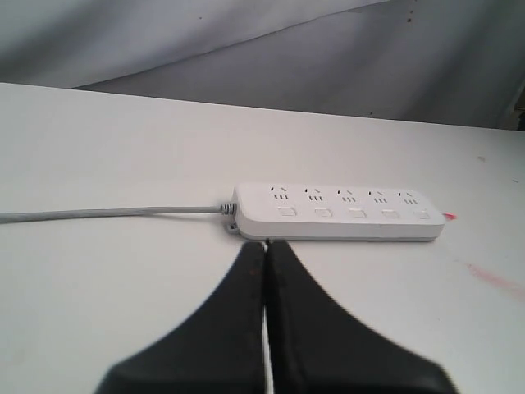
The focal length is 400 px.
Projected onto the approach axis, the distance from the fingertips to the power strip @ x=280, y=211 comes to 28 centimetres.
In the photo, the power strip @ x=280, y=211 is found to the right of the gripper.
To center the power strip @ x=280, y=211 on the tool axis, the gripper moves 2 centimetres right and 11 centimetres down.
